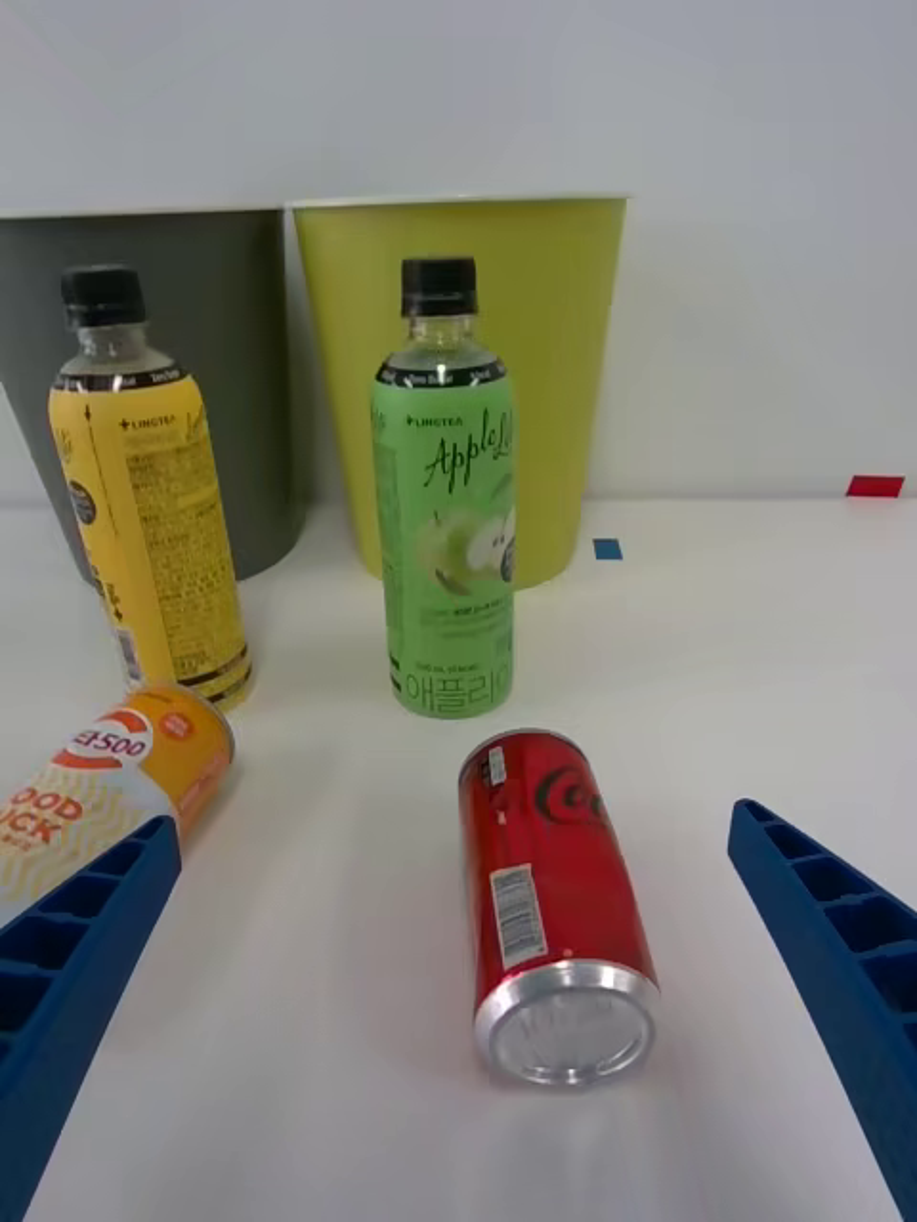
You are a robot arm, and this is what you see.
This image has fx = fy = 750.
The picture puts the red can at a depth of 20 cm.
The red can is roughly 5 cm across.
The length of the red can is about 11 cm.
